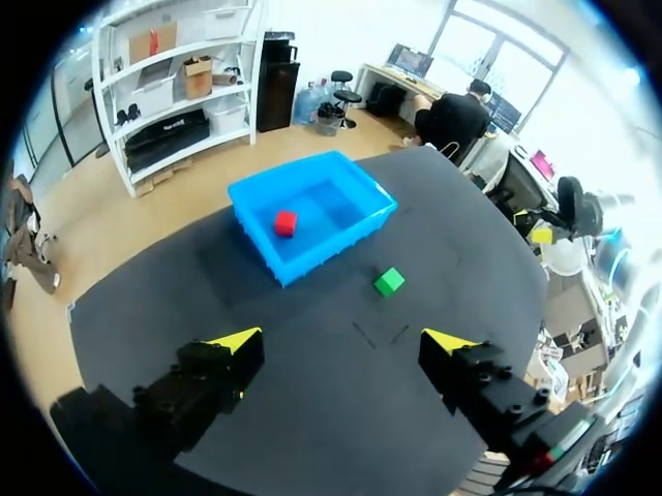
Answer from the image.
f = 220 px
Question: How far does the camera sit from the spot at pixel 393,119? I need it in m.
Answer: The spot at pixel 393,119 sits about 2.606 meters away.

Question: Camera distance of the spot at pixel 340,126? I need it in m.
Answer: The spot at pixel 340,126 sits about 2.033 meters away.

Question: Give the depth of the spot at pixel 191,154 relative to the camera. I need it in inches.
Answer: About 52.7 inches.

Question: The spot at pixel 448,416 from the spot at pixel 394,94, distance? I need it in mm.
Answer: ~3130 millimeters

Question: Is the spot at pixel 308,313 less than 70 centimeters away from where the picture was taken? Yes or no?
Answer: Yes.

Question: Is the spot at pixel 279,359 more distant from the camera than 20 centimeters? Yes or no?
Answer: Yes.

